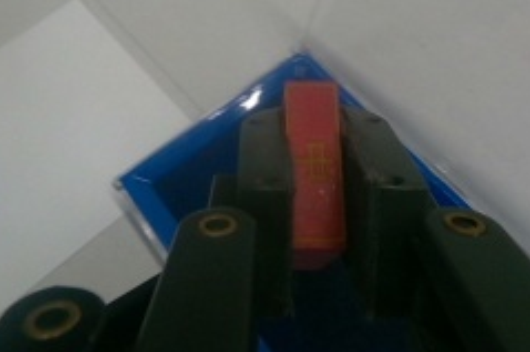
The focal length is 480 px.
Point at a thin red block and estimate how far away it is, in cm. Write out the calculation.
Position in the image: (316, 173)
Opposite edges: (311, 82), (319, 267)
Size in the image = √((319 - 311)² + (267 - 82)²) = 185 px
Physical size ≈ 3.9 cm
Depth = focal length × physical size / size in the image = 480 × 3.9 / 185 = 10.1 cm
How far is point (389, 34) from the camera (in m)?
0.205
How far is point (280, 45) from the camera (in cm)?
20.6
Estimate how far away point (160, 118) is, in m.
0.194
